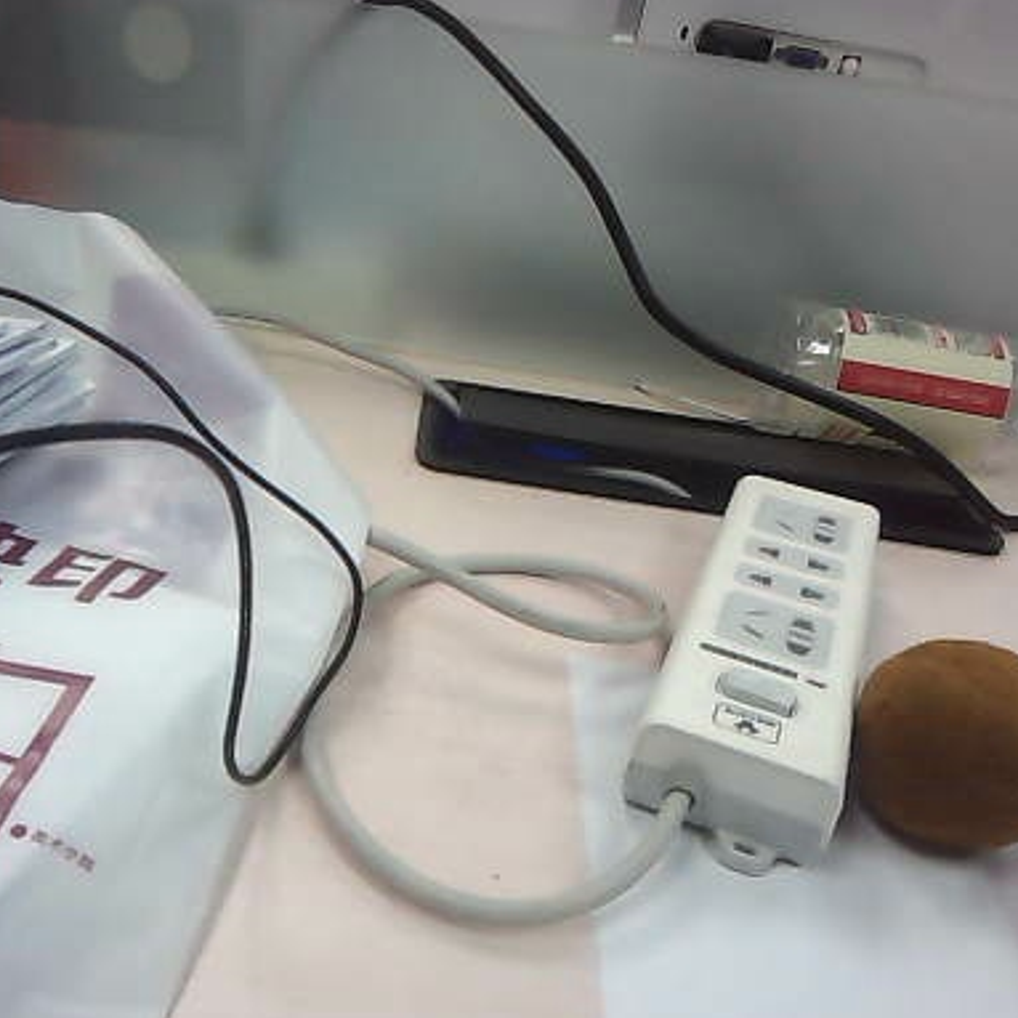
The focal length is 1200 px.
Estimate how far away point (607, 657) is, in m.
0.42
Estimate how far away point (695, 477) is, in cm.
55.1
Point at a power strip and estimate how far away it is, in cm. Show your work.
Location: (761, 663)
Edge pixels: (677, 636), (856, 693)
Apparent size = sqrt((856 - 677)**2 + (693 - 636)**2) = 188 px
True size ~ 5.4 cm
Distance from the camera = focal length * true size / apparent size = 1200 * 5.4 / 188 = 34.5 cm
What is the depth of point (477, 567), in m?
0.47
